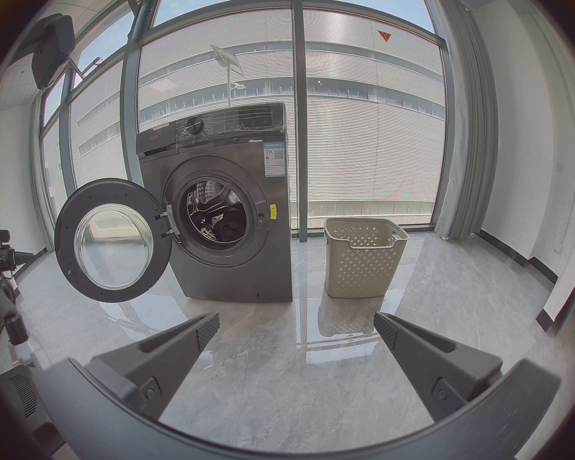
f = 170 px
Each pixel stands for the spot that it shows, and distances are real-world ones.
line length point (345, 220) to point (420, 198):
116.4 centimetres
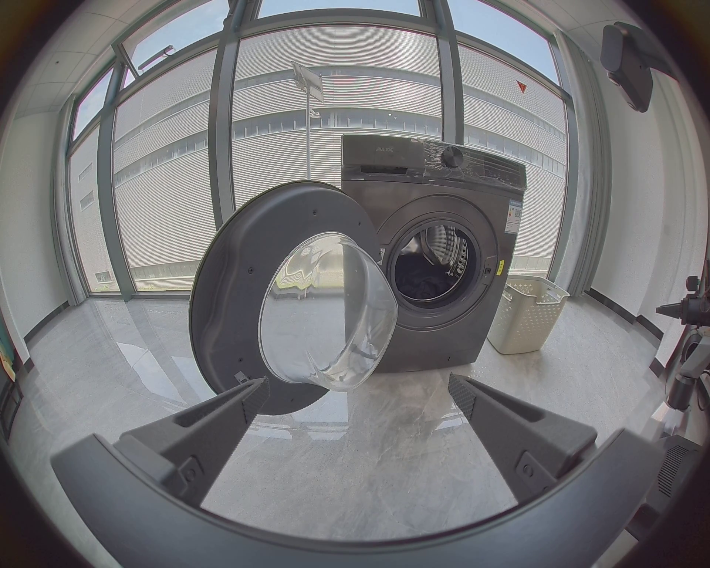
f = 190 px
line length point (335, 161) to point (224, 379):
124.1 centimetres
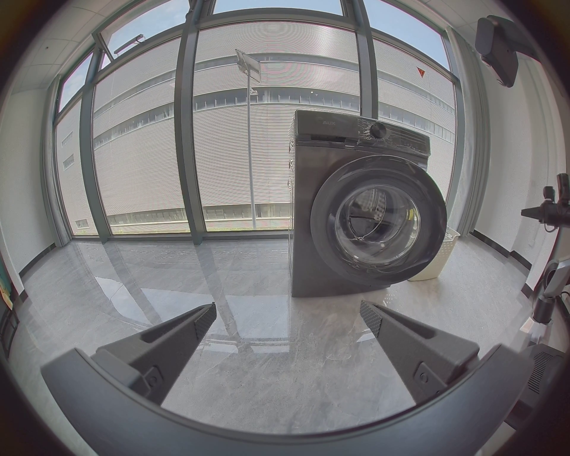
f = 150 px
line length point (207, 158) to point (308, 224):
107.6 centimetres
